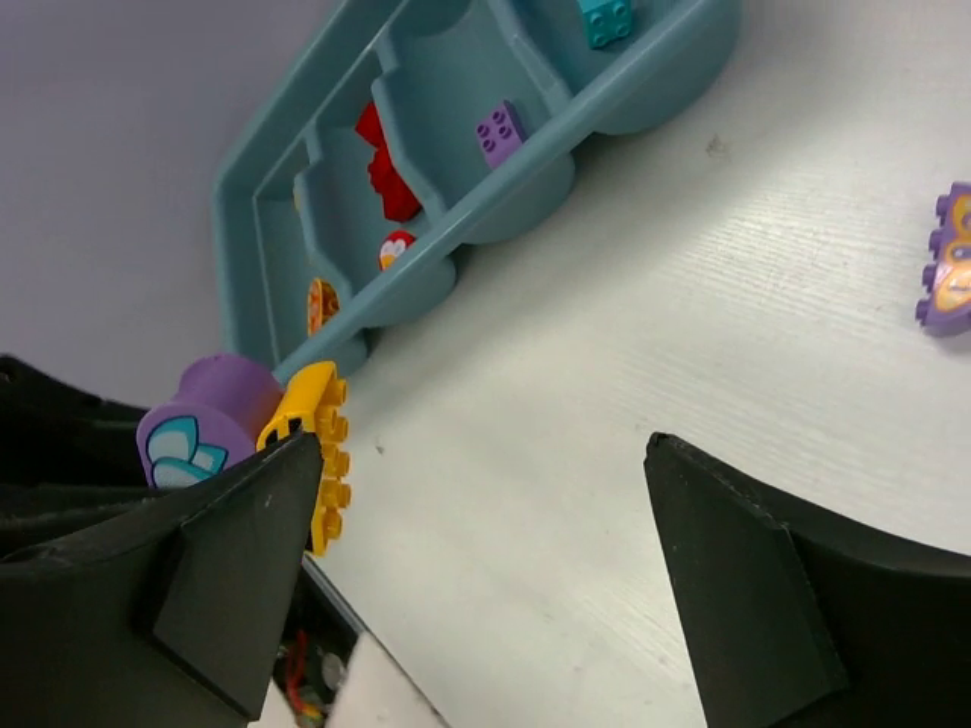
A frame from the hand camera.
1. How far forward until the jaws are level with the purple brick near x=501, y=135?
33.9 centimetres
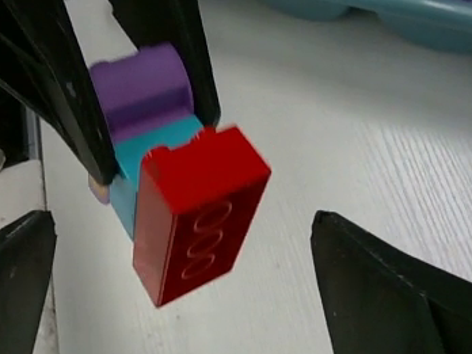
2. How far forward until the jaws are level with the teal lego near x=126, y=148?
2.6 centimetres
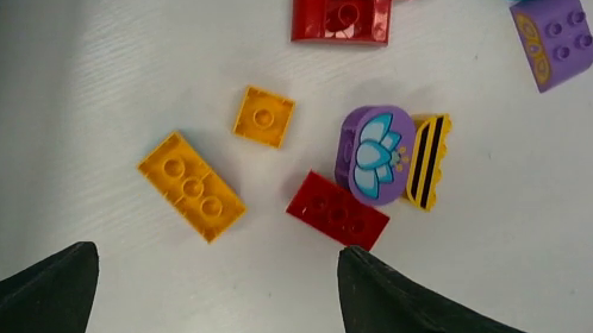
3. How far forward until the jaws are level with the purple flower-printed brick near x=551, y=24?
18.8 centimetres
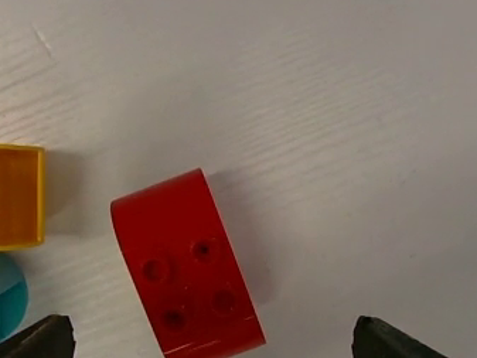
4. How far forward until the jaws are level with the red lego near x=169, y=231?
3.1 centimetres
